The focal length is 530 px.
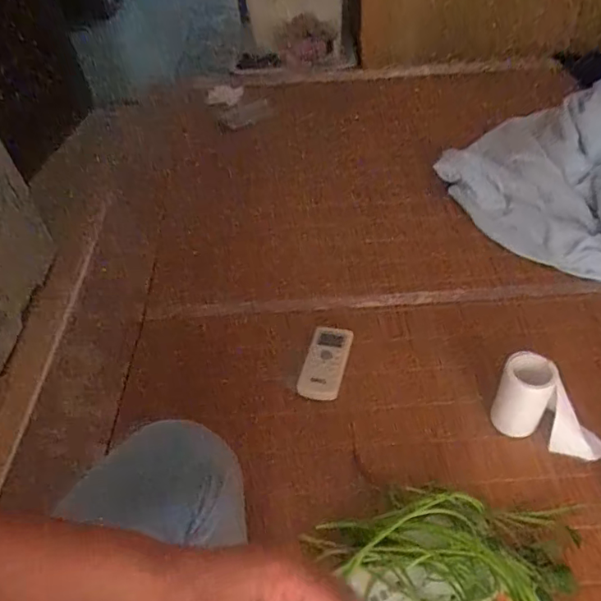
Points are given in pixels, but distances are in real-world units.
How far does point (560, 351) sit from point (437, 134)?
707mm

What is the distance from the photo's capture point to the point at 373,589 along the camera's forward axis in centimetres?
51.7

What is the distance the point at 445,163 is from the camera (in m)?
1.17

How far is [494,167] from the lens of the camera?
1.07 metres

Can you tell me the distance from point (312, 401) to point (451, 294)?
1.047 ft

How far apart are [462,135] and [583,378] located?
2.588 ft

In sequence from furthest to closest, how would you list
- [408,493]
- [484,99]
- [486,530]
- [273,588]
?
[484,99]
[408,493]
[486,530]
[273,588]

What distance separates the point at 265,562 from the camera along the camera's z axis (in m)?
0.29

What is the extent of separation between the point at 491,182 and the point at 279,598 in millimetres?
946

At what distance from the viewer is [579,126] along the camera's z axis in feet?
3.87

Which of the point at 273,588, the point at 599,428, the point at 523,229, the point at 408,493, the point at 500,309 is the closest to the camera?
the point at 273,588

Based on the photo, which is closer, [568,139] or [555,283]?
[555,283]

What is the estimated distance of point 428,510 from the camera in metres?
0.52

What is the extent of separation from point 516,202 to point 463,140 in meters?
0.43

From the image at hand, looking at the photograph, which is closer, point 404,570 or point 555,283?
point 404,570

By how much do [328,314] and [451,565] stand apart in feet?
1.44

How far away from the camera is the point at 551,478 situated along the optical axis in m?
0.59

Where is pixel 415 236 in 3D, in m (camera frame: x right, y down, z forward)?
(0.199, -0.106, 0.917)

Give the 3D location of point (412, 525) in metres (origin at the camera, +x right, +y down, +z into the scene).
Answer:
(0.119, 0.239, 0.531)

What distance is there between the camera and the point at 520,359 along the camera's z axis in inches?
24.38

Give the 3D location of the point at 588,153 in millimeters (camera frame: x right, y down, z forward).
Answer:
(608, -306, 1126)

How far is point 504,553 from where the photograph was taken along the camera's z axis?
1.650ft

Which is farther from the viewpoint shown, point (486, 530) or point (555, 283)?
point (555, 283)
